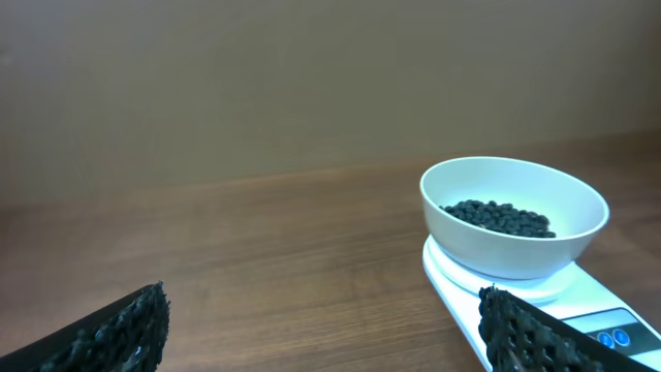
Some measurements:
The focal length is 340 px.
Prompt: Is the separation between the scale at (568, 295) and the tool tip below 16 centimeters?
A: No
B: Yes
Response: A

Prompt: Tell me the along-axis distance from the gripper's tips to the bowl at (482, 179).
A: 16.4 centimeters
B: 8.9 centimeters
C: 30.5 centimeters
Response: C

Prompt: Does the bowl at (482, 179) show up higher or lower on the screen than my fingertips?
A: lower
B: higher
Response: B

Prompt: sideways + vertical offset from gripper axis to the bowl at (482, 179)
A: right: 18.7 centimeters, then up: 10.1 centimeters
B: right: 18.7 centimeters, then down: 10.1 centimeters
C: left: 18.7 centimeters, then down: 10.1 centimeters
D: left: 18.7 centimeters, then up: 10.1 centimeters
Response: B

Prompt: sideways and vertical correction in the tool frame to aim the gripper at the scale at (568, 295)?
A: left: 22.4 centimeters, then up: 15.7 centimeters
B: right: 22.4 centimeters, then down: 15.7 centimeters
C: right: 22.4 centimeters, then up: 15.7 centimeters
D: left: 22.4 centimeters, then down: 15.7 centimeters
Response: B

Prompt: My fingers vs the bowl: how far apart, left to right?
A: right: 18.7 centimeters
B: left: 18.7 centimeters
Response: A

